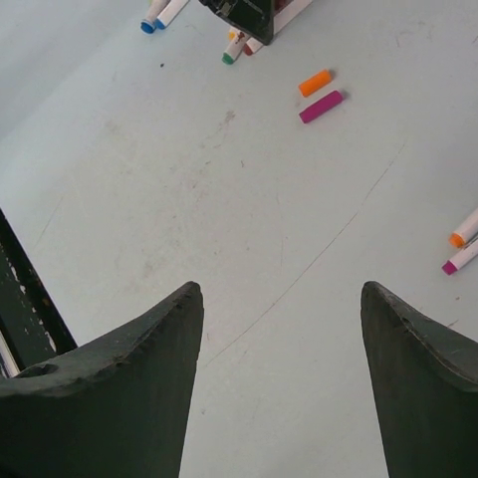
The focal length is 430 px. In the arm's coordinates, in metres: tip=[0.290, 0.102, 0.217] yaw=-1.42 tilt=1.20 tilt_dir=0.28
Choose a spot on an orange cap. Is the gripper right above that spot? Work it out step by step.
Orange cap: at (321, 79)
Spot straight below the gripper: (364, 334)
Gap right in the image ~ -0.024 m
Gap up in the image ~ 0.232 m
Image right, in the arm's axes = (cos(yaw), sin(yaw)) = (cos(-1.42), sin(-1.42)) = (0.150, -0.989)
Image up, in the arm's axes = (-sin(yaw), cos(yaw)) = (0.989, 0.150)
Move = gap right * image right + gap up * image up = -0.024 * (0.150, -0.989) + 0.232 * (0.989, 0.150) = (0.226, 0.059) m
New position = tip + move = (0.290, 0.102) + (0.226, 0.059) = (0.516, 0.161) m
Distance to move = sqrt(0.226**2 + 0.059**2) = 0.234 m
Lined up (within 0.02 m)? 0.234 >= 0.02, so no
